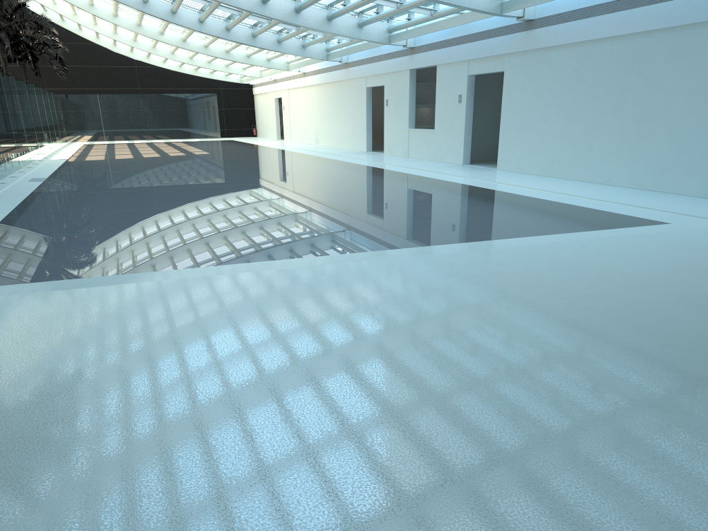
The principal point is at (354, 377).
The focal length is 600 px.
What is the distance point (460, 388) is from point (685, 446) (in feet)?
3.60

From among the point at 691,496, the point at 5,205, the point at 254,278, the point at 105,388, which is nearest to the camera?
the point at 691,496

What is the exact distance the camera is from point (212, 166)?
18.5 meters

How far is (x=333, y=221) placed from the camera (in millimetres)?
8655

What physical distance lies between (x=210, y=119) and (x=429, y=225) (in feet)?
116

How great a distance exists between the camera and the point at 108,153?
2611 cm

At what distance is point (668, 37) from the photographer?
1020 centimetres

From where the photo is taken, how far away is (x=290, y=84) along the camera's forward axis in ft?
104

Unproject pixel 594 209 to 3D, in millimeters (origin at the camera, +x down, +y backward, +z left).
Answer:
(-2590, -9303, -3708)

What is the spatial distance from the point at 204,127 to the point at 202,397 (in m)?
40.0

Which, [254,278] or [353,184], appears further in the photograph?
[353,184]

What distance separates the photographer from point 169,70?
3799cm

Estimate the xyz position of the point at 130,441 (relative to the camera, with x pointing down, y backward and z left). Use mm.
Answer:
(295, -2786, 1034)

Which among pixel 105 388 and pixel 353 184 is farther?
pixel 353 184

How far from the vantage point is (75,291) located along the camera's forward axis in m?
5.21

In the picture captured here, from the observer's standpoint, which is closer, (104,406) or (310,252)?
(104,406)

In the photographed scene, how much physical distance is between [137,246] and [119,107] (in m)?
35.0

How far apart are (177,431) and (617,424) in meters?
2.09

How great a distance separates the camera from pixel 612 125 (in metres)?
11.6

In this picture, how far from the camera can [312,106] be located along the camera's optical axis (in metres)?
28.9

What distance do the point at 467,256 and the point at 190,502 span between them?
465 cm

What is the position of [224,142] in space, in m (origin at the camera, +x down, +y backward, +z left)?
(-13.34, -34.23, 7.36)

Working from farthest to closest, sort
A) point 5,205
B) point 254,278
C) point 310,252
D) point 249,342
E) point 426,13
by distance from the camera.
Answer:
point 426,13 > point 5,205 > point 310,252 > point 254,278 > point 249,342
